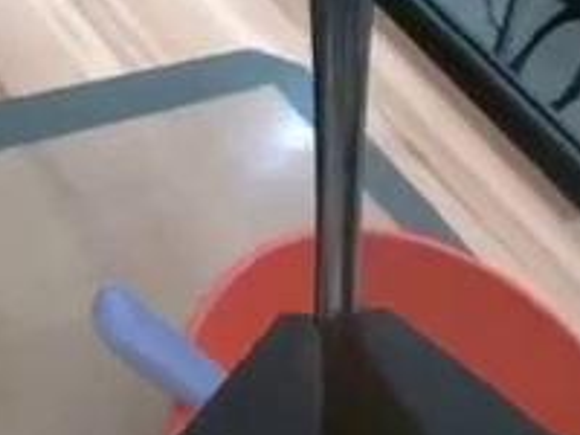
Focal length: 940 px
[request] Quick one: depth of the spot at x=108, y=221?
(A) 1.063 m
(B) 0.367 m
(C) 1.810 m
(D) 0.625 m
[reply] (B) 0.367 m
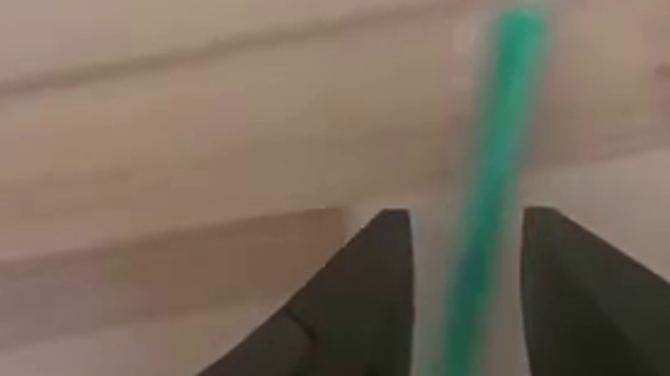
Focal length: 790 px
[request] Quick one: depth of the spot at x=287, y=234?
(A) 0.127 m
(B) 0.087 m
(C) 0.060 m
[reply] (A) 0.127 m
